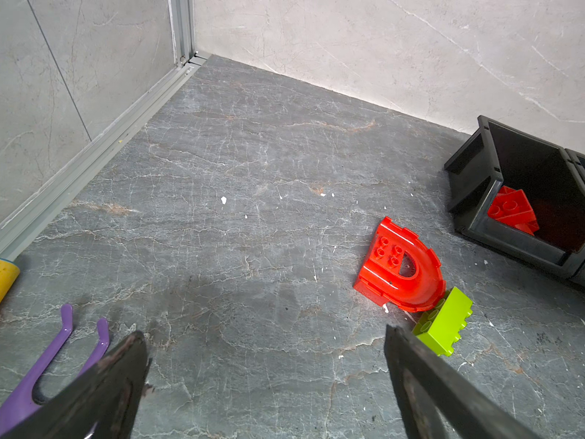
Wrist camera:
Is the surface at [157, 299] out past 0.3 meters from the camera? Return a boolean. False
Pick the nearer of the surface at [480, 211] and the surface at [148, 291]. The surface at [148, 291]
Please tell me whether the surface at [30, 391] or the surface at [151, 180] is farther from the camera. The surface at [151, 180]
distance camera the surface at [329, 50]
(in m) Approx. 0.475 meters
In this picture, how far from the camera is the surface at [305, 337] in m? Approx. 0.228 meters
